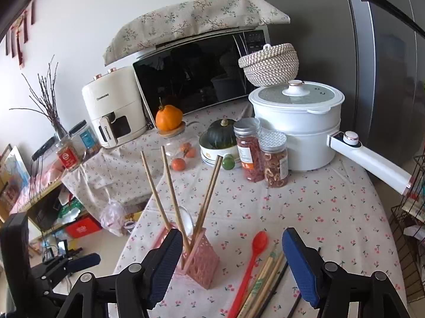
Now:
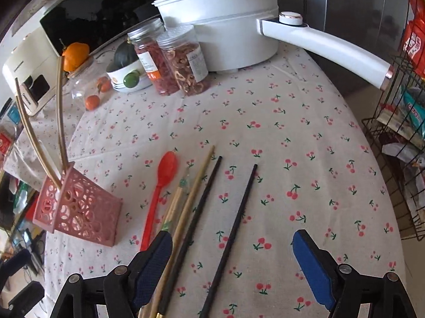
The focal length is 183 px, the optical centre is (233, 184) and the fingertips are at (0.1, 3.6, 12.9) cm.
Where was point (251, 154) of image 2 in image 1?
[317, 240]
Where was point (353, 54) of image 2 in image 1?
[389, 171]
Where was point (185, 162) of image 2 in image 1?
[272, 240]
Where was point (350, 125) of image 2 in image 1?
[380, 220]
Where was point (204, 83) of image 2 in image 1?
[285, 180]
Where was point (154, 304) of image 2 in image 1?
out of view
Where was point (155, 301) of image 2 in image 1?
out of view
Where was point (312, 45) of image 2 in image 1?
[363, 163]
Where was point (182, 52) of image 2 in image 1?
[276, 156]
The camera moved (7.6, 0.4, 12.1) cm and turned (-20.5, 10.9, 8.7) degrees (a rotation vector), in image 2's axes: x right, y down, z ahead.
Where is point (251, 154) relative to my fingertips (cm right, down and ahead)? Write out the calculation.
Same point in image 1: (317, 240)
Lens distortion: too large to triangulate
Estimated depth ≈ 22.0 cm
Right of the camera = (x - centre x) × depth / focal length = (251 - 233) × 22.0 / 183 = 2.2 cm
Down from the camera = (y - centre y) × depth / focal length = (154 - 184) × 22.0 / 183 = -3.6 cm
From the fingertips = (right, down, depth) - fingertips = (2.2, -3.6, 22.0) - (0.1, 3.6, 12.9) = (2.1, -7.2, 9.1) cm
Is that point where the fingertips would close? no
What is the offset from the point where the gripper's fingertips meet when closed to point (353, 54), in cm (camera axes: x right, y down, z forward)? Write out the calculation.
Same point in image 1: (389, 171)
Lens distortion: too large to triangulate
Estimated depth ≈ 14.4 cm
Right of the camera ≈ 14.6 cm
Down from the camera ≈ -16.0 cm
From the fingertips = (right, down, depth) - fingertips = (14.6, -16.0, 14.4) - (0.1, 3.6, 12.9) = (14.5, -19.6, 1.5) cm
Is that point where the fingertips would close? no
